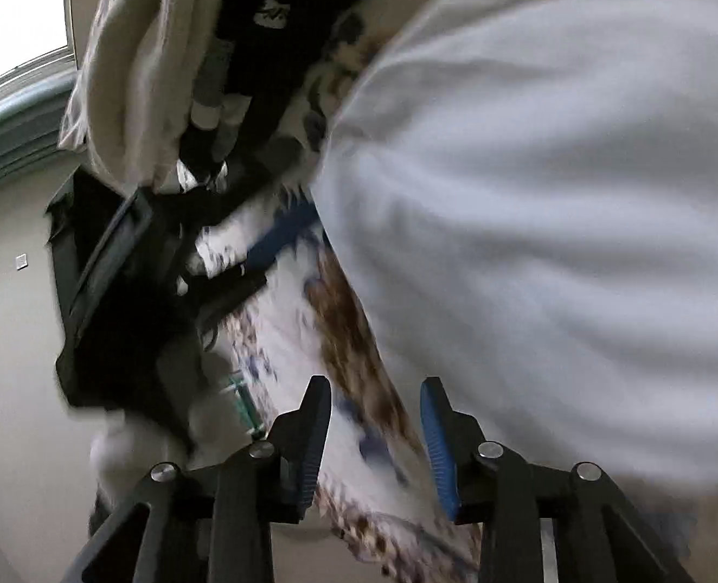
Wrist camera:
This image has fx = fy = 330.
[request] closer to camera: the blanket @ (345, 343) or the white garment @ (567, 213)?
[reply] The white garment.
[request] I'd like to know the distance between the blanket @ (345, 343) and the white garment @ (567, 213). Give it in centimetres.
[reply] 20 cm.
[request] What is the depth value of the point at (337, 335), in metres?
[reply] 0.28 m.
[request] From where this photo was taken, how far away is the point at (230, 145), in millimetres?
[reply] 325 mm.
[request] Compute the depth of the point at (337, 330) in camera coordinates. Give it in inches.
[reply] 11 in.
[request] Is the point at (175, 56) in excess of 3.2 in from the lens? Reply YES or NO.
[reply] YES.
